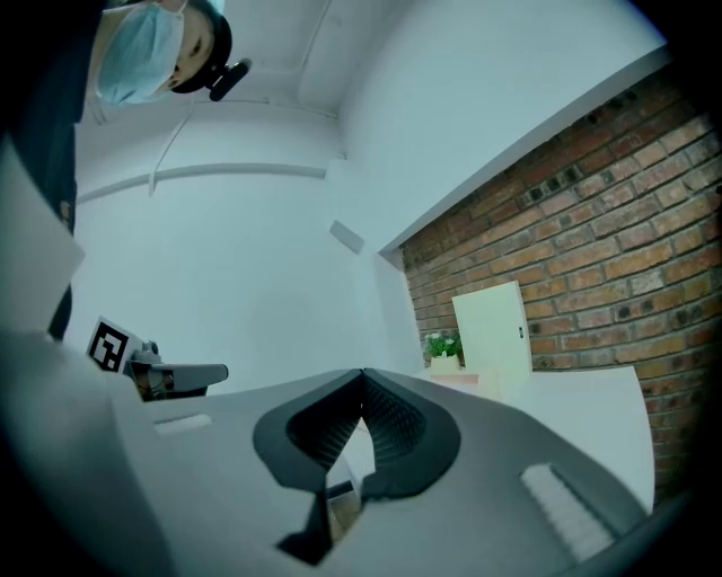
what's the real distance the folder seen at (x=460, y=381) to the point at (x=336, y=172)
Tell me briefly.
Around 1.318 metres, point to point.
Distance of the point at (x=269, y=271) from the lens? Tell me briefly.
Approximately 0.819 metres.
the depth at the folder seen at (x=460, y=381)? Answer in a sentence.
It's roughly 0.475 metres from the lens.
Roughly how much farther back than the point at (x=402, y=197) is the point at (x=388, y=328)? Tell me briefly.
About 0.145 metres.
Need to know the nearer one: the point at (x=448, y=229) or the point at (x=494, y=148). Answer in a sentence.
I'd say the point at (x=494, y=148).
